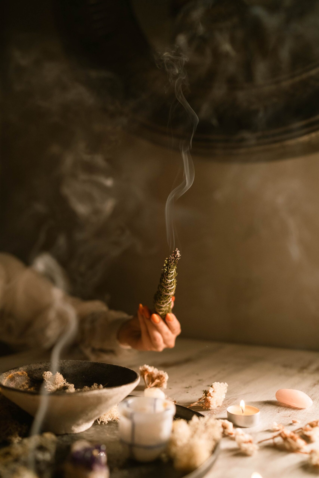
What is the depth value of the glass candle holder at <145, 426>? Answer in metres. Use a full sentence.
In camera coordinates, the glass candle holder at <145, 426> has a depth of 0.412 m.
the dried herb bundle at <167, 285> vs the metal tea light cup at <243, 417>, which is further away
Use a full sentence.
For the dried herb bundle at <167, 285> versus the metal tea light cup at <243, 417>, the deeper object is the dried herb bundle.
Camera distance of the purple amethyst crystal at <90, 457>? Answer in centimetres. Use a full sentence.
The purple amethyst crystal at <90, 457> is at a depth of 38.3 cm.
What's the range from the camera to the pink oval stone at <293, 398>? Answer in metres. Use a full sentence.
The pink oval stone at <293, 398> is at a depth of 0.591 m.
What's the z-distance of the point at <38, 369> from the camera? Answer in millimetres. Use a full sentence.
Seen from the camera, the point at <38, 369> lies at a depth of 532 mm.
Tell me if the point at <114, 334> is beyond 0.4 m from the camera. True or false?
true
